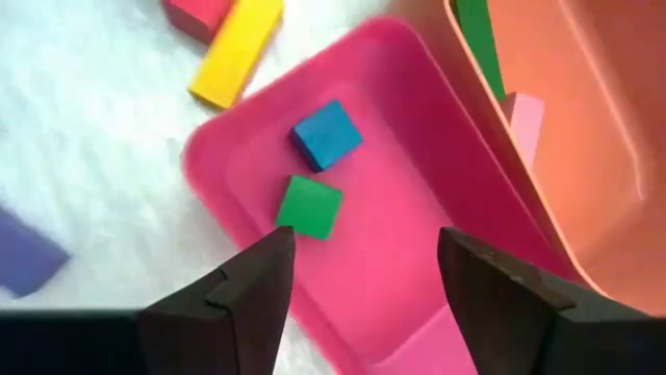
Prompt: Which one are the fingertips closer to: the green cube at (313,199) or the orange bin at (581,47)?
Response: green cube

Prompt: How far does the hand have to reach forward to get level with the pink-red tray at (421,181), in millimeters?
Response: 130

Prompt: Does the pink-red tray at (421,181) appear on the right-hand side relative to the gripper? (yes/no)
Response: yes

